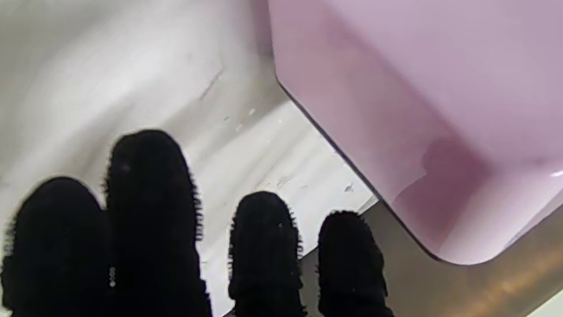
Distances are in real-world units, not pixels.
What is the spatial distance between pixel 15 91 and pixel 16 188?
44mm

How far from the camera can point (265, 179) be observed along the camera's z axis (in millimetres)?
288

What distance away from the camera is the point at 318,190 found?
1.212 ft

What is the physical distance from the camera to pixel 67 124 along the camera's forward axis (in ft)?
0.515

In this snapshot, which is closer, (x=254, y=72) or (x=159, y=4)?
(x=159, y=4)

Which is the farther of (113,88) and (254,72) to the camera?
(254,72)

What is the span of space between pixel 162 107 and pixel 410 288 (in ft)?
1.255

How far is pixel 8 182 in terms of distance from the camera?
15.8cm

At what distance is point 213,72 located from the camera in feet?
0.605

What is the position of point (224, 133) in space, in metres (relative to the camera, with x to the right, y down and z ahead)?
(-0.026, -0.011, 0.220)

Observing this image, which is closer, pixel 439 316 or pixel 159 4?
pixel 159 4

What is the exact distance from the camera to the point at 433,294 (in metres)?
0.475

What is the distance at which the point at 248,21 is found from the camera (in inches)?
6.90

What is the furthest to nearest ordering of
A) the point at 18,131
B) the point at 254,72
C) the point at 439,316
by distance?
the point at 439,316 > the point at 254,72 > the point at 18,131

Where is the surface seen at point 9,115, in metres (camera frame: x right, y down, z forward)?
(-0.080, -0.012, 0.140)

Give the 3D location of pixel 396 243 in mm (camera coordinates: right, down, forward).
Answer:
(125, 93, 506)

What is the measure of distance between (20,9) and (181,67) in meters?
0.059

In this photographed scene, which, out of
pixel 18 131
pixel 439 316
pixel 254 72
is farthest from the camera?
pixel 439 316

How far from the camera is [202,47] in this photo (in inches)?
6.73

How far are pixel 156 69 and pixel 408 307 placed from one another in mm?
398

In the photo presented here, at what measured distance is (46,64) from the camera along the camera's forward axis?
0.136 metres

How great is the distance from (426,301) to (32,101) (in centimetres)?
43.3
